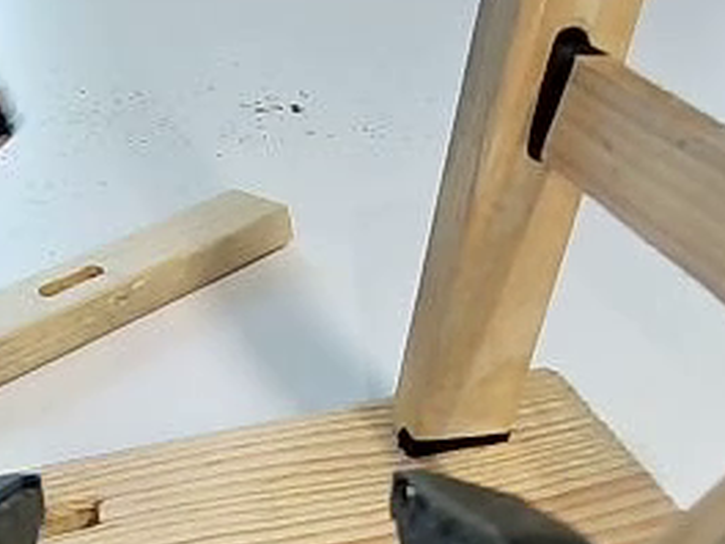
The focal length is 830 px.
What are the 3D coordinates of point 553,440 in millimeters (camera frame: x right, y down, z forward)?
(60, 53, 267)

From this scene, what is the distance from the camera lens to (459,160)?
0.224 metres

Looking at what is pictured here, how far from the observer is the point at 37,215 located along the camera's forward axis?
15.90 inches

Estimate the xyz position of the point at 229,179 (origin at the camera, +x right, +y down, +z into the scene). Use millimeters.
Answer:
(-69, -47, 443)

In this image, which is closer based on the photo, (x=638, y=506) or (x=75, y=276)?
(x=638, y=506)

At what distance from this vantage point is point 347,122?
50.2 centimetres

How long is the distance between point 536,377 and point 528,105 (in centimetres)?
11.0

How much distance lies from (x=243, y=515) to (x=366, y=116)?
323mm

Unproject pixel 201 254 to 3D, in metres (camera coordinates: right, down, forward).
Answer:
(-0.069, -0.008, 0.358)

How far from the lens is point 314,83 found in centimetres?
54.4

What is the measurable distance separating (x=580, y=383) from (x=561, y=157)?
5.23 inches

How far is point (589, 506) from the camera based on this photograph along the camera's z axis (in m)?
0.244

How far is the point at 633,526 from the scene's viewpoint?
239 mm

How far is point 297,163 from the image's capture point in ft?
1.508

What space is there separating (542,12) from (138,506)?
0.160 meters

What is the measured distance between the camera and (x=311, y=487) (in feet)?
0.786

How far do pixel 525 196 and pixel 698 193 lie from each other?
0.050 meters

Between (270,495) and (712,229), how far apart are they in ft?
0.430

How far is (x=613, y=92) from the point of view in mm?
200
